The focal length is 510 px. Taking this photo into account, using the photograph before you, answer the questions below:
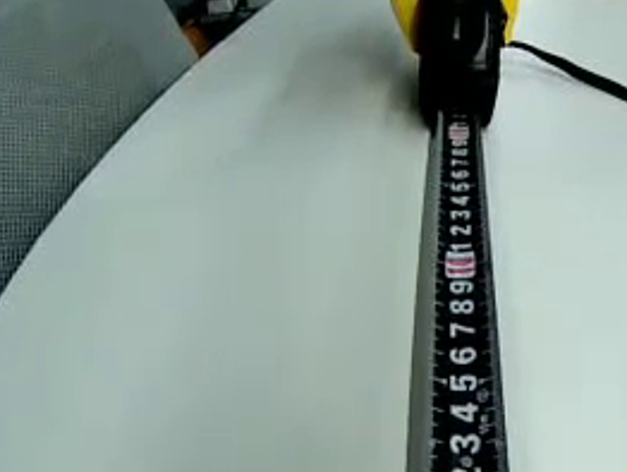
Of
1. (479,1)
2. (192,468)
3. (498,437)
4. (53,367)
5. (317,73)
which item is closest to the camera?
(498,437)

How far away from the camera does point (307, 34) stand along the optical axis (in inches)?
17.63

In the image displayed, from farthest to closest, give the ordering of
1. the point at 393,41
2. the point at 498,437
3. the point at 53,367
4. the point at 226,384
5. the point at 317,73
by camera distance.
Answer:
1. the point at 393,41
2. the point at 317,73
3. the point at 53,367
4. the point at 226,384
5. the point at 498,437

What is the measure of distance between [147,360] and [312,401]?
0.070 meters

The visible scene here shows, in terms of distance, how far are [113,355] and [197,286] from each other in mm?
46

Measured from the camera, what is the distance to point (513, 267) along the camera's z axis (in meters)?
0.187

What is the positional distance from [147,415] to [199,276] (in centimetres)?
6.7

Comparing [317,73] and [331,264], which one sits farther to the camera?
[317,73]

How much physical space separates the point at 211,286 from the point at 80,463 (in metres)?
0.090

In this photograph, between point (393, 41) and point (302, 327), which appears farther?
point (393, 41)

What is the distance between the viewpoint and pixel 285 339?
0.181m

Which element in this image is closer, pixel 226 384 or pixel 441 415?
pixel 441 415

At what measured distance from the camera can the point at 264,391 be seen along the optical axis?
16.6 cm

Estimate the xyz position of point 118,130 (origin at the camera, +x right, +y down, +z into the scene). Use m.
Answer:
(-0.159, -0.083, 0.378)

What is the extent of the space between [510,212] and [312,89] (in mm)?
182

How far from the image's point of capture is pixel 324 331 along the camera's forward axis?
180mm

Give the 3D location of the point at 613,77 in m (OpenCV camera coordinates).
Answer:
(0.212, -0.125, 0.315)

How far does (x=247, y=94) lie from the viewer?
0.354m

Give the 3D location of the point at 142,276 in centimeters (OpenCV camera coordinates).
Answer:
(-7.9, 1.6, 22.3)

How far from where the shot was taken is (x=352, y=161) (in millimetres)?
262

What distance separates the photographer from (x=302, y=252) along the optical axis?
0.214 meters

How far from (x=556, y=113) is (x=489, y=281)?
0.544 feet

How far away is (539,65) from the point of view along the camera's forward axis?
13.22 inches
